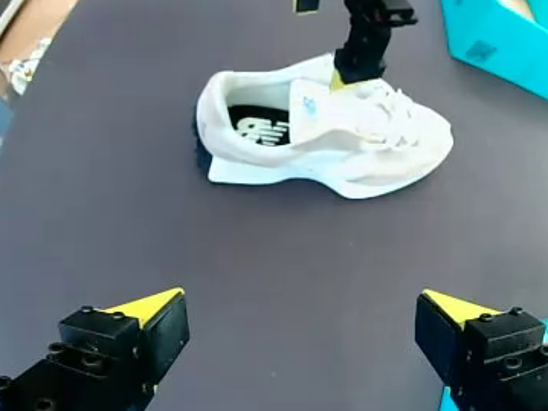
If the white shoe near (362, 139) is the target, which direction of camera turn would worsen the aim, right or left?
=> Left.
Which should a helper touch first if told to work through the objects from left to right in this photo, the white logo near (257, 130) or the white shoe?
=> The white logo.
